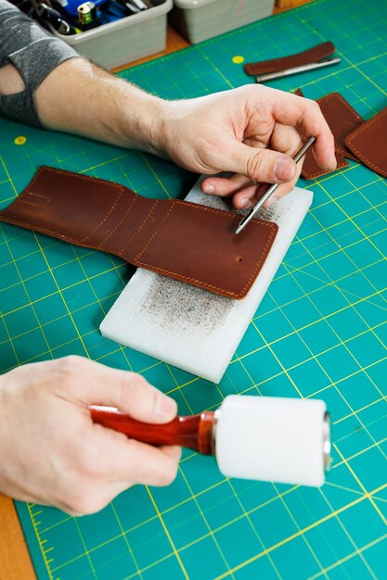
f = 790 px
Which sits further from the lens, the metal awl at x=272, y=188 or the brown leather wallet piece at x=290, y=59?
brown leather wallet piece

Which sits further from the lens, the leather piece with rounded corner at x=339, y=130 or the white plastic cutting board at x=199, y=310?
leather piece with rounded corner

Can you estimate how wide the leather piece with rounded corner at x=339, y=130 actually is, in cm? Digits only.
8

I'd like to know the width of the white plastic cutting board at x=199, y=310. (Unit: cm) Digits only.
9

